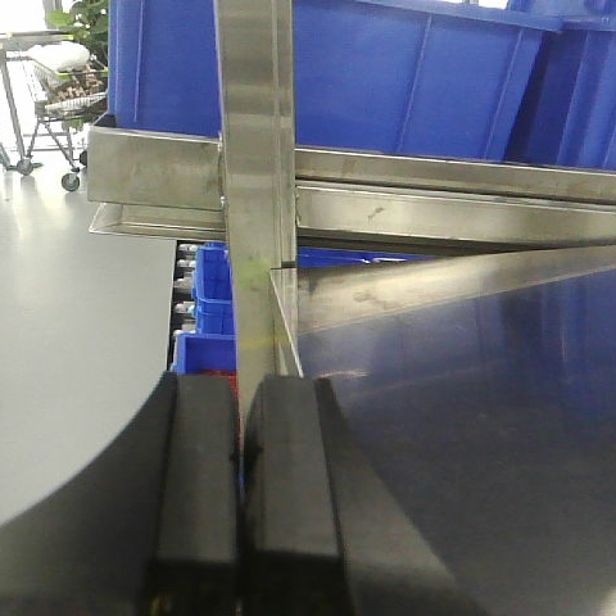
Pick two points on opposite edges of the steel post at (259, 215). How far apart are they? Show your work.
Real span: about 6.1 cm
Edge pixels: (225, 216), (294, 215)
Span in pixels = sqrt((294 - 225)^2 + (216 - 215)^2) = 69 px
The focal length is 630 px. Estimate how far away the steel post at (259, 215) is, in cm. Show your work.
Distance = focal length * real span / span in pixels = 630 * 6.1 / 69 = 55.7 cm
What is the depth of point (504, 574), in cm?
24.8
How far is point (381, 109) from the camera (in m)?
0.655
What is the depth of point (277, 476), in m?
0.086
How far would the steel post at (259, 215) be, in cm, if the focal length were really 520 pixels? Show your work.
Distance = focal length * real span / span in pixels = 520 * 6.1 / 69 = 46.0 cm
